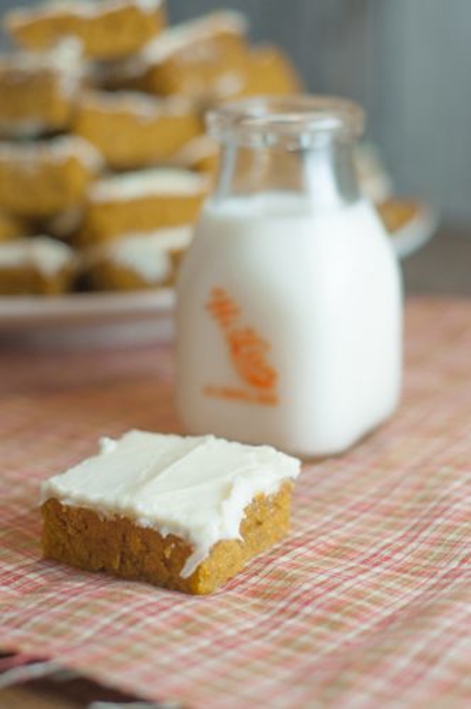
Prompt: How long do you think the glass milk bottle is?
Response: I make the glass milk bottle about 11.5 cm.

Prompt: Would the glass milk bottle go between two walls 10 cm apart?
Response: Yes.

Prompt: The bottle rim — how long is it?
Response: About 5.1 cm, I think.

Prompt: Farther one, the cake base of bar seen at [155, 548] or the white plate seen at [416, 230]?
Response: The white plate lies farther out.

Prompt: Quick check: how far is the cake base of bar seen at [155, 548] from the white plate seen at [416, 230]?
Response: Looks like 31.7 cm.

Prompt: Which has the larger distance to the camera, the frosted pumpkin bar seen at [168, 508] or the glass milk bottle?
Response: My answer is the glass milk bottle.

